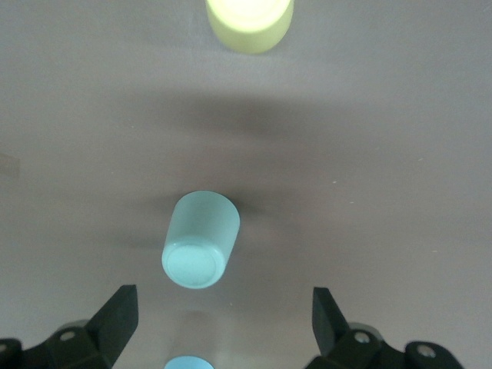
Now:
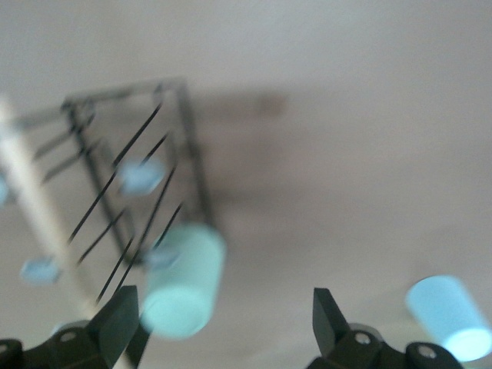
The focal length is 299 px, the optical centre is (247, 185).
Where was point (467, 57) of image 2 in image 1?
[192, 164]
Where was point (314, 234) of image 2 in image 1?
[61, 294]
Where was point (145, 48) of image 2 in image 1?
out of view
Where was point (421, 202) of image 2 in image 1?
[165, 285]
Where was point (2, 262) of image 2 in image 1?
out of view
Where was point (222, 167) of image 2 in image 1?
out of view
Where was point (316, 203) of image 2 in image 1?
[60, 265]
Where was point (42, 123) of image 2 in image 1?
out of view
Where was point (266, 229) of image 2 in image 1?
[10, 280]
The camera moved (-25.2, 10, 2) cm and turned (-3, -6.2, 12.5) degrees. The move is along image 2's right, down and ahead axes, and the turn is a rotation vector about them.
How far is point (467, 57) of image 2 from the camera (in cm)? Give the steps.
Match in image 1: (192, 164)
Lens distortion: small
Without the rotation = (192, 164) rotated by (3, 6.2, -12.5) degrees = (220, 158)
Disparity in x = 220 − 467 = -247 px
Pixels from centre = 220 − 247 = -27 px
Depth = (focal length × move right − pixels from centre × move ahead) / disparity = (299 × (-25.2) − (-27) × 2) / (-247) = (-7534.8 − (-54)) / (-247) = -7480.8 / (-247) = 30.3 cm
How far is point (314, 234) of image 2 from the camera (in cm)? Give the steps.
Match in image 1: (61, 294)
Lens distortion: small
Without the rotation = (61, 294) rotated by (3, 6.2, -12.5) degrees = (130, 303)
Disparity in x = 130 − 314 = -184 px
Pixels from centre = 130 − 247 = -117 px
Depth = (focal length × move right − pixels from centre × move ahead) / disparity = (299 × (-25.2) − (-117) × 2) / (-184) = (-7534.8 − (-234)) / (-184) = -7300.8 / (-184) = 39.7 cm
